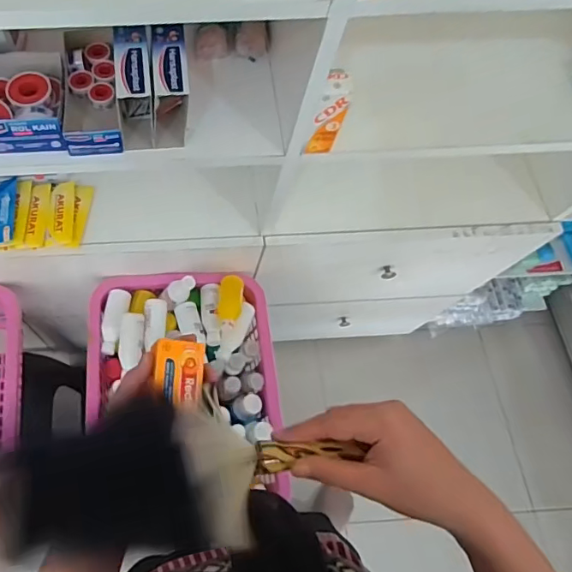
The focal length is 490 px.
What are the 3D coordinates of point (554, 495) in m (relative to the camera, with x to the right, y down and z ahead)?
(0.666, 0.538, 1.463)

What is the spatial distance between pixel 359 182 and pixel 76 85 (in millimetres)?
455

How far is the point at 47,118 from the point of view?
0.53 meters

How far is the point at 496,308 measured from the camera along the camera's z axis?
1.48m

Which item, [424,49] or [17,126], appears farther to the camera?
[424,49]

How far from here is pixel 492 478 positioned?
57.58 inches

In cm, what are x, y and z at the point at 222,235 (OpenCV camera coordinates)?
(-11.9, -8.9, 85.4)

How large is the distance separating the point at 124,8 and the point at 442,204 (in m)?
0.60

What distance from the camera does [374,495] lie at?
0.36 m

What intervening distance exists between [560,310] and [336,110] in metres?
1.24

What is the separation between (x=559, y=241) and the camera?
51.93 inches

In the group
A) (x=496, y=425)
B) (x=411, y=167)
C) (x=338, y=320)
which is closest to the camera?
(x=411, y=167)

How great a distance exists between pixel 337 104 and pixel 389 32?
0.675ft

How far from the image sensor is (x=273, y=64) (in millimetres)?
683

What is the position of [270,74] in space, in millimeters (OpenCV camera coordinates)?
(-28, -295, 682)

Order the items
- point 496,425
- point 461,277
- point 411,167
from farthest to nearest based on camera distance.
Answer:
point 496,425, point 461,277, point 411,167

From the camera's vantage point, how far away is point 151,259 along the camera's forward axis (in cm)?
88.5

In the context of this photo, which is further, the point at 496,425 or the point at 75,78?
the point at 496,425

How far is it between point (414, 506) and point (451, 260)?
2.361 feet

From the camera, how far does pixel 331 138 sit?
612mm

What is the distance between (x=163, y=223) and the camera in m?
0.87

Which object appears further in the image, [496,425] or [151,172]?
[496,425]

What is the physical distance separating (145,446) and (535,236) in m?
0.82
